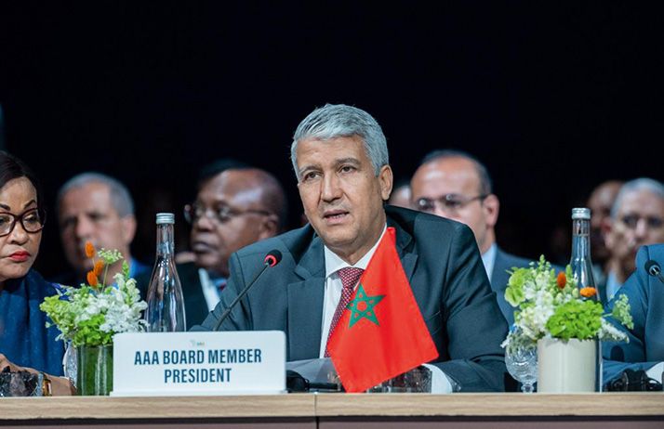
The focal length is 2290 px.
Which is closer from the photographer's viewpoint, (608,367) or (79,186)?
(608,367)

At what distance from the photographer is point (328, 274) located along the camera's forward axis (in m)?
6.12

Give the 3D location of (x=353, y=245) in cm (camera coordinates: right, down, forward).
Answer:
(6, 8, 604)

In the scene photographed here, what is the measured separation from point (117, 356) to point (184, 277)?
249 inches

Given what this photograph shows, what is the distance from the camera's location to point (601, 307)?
4.55 m

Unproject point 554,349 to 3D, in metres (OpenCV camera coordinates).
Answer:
(0.44, 0.27, 4.56)

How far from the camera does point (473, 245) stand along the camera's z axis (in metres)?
6.10

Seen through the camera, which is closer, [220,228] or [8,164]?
[8,164]

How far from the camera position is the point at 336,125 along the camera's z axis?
19.4 ft

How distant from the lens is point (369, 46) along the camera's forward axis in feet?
38.1

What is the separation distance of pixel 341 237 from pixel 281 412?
174 centimetres

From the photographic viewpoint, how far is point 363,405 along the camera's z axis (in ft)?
13.8

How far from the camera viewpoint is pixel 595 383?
4555 mm

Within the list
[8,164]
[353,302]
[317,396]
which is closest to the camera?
[317,396]

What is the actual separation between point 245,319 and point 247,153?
535 centimetres

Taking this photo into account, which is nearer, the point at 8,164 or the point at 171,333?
the point at 171,333

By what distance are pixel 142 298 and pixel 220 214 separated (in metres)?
0.55

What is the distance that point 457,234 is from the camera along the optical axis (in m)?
6.07

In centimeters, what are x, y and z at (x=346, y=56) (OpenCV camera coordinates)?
(7, -80, 1152)

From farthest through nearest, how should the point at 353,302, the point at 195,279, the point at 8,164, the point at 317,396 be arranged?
the point at 195,279
the point at 8,164
the point at 353,302
the point at 317,396

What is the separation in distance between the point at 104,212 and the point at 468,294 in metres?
5.63

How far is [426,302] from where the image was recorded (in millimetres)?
5871

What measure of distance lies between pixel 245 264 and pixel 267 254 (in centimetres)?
42
